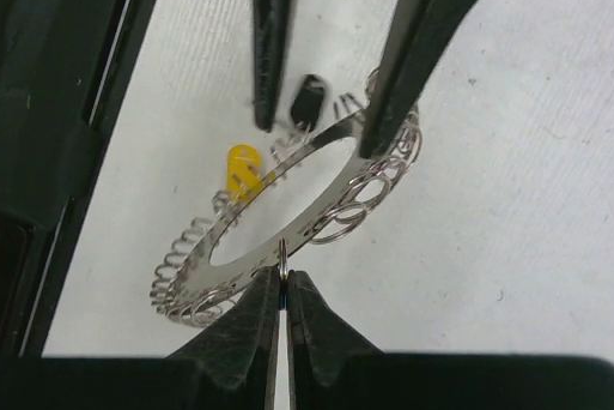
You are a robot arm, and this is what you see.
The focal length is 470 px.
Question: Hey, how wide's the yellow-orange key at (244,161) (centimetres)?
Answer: 2.5 cm

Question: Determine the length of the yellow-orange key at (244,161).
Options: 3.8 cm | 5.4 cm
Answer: 3.8 cm

